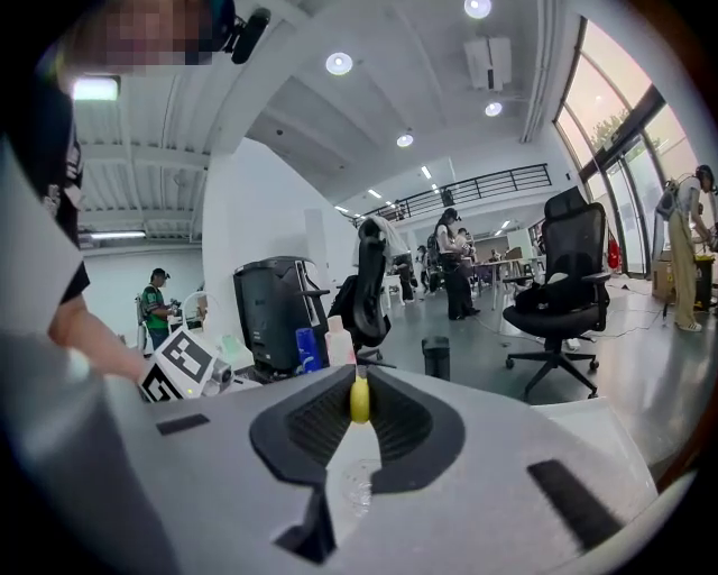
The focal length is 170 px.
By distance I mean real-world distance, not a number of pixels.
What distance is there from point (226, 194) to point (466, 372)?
2.729 meters

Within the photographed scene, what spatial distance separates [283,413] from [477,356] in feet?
5.419

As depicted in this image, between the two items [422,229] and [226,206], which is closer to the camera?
[226,206]

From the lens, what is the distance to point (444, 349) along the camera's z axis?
231 mm

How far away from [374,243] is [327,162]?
6080mm

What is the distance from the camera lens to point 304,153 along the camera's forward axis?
15.426ft

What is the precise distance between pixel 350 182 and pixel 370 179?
85.6cm

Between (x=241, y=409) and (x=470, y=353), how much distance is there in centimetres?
172.8

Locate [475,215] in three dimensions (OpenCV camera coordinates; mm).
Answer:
(3567, -2106, 4568)

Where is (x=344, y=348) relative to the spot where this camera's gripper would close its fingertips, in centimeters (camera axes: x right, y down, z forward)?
(-3.0, 8.8, 23.1)

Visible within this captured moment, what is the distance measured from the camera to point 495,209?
4.165 meters

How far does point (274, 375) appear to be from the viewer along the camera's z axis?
1.191m

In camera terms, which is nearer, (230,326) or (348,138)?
(230,326)

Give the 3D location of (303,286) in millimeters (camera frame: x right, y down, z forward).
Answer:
(-533, 49, 1468)

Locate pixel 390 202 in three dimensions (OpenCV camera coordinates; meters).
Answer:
(1.161, -3.227, 6.487)

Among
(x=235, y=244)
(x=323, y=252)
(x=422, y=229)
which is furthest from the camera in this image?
(x=422, y=229)

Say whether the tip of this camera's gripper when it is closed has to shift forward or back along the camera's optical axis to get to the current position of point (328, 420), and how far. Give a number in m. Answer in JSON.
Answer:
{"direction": "back", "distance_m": 0.035}

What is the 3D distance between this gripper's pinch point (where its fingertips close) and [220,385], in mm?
186

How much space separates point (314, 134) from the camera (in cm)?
400.4

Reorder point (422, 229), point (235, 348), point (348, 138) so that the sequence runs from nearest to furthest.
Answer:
point (235, 348), point (348, 138), point (422, 229)

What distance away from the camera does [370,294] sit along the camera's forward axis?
1.086 meters

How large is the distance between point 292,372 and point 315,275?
0.914 metres

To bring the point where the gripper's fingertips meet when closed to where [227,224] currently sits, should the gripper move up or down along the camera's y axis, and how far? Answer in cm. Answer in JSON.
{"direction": "up", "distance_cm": 62.9}

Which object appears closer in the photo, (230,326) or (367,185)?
(230,326)

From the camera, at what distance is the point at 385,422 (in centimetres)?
7.6

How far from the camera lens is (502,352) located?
112.8cm

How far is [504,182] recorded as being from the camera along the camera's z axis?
379.7cm
